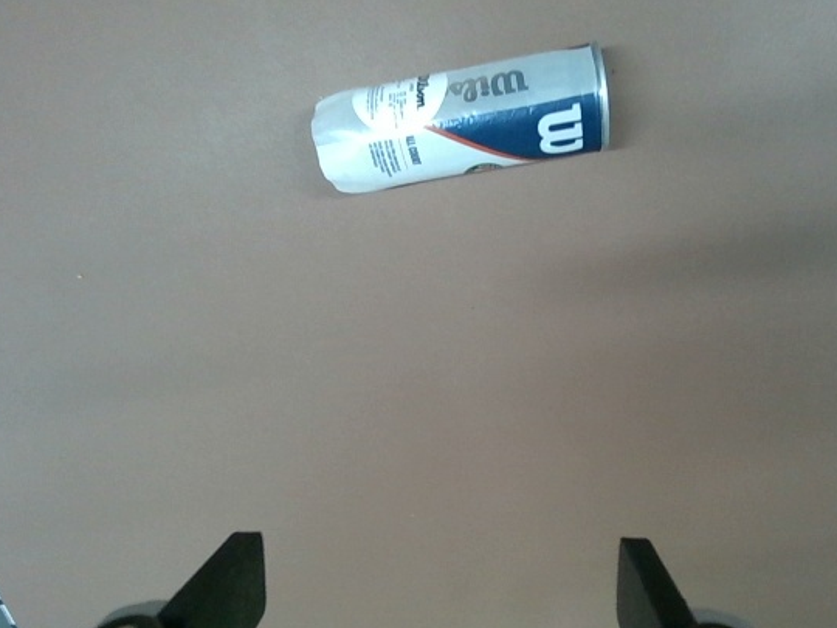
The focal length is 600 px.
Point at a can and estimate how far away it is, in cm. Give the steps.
Position in the image: (540, 106)
Endpoints: (316, 148), (607, 94)
Size in the image = sqrt((607 - 316)^2 + (148 - 94)^2) = 296 px
Actual size: about 20.9 cm
Distance = focal length * actual size / size in the image = 600 * 20.9 / 296 = 42.4 cm
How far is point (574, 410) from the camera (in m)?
0.563
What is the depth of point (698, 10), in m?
0.441
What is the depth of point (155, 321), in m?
0.559
